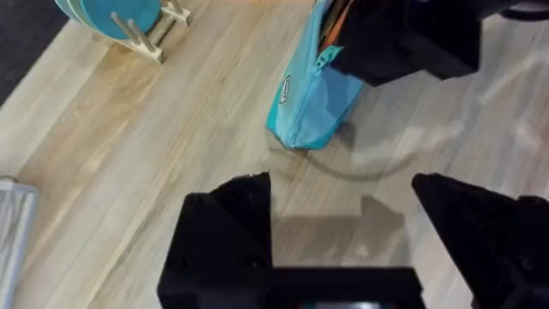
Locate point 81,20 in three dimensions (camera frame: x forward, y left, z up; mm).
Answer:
(378, 231, 166)

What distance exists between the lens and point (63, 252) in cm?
37.6

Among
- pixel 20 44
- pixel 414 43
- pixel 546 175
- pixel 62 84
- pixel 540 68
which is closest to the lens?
pixel 414 43

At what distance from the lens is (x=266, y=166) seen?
38.3 centimetres

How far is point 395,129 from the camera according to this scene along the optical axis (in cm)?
38.2

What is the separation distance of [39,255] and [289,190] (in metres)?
0.31

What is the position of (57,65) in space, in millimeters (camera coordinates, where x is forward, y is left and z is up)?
(445, 305, 131)

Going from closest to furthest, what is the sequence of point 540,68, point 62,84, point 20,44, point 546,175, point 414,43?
point 414,43 < point 546,175 < point 540,68 < point 62,84 < point 20,44

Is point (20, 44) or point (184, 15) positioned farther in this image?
point (20, 44)

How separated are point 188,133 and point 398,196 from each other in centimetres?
26.9

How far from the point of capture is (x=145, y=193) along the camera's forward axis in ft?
1.27

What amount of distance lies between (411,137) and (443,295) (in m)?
0.18

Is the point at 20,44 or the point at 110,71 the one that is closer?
the point at 110,71

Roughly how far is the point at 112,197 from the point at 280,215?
0.691 feet

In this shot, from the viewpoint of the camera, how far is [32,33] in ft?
5.05

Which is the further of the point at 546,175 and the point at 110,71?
the point at 110,71

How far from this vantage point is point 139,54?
438 millimetres

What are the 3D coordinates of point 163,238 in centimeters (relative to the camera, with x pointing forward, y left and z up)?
(37.1, 12.9, -9.6)

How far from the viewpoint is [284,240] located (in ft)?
1.18

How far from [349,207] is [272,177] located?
97mm

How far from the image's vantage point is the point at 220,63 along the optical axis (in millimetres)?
424

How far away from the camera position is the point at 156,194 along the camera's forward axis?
15.17 inches

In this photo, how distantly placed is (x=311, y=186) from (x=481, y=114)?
0.22 meters
